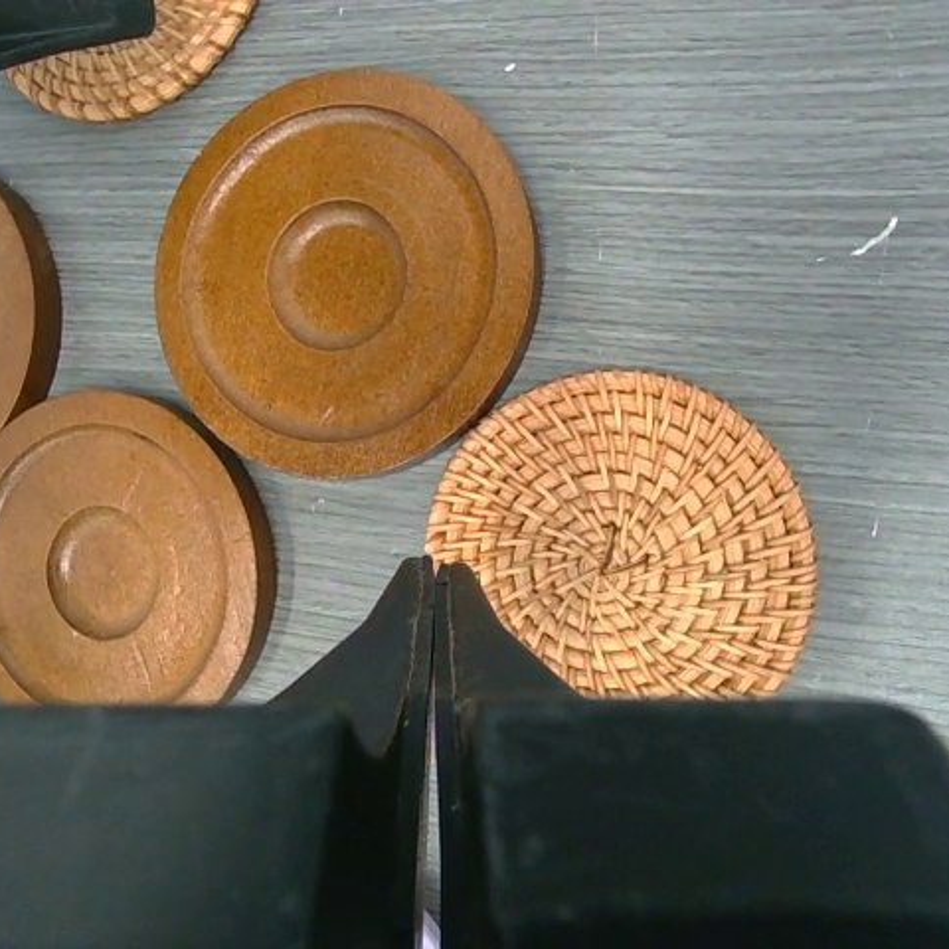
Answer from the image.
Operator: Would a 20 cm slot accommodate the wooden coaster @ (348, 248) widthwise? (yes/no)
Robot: Yes.
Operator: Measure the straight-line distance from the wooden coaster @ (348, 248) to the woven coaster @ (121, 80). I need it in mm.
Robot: 92 mm.
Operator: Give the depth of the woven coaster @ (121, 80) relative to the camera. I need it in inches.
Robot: 9.0 in.
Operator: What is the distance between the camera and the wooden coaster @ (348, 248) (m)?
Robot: 0.211 m.
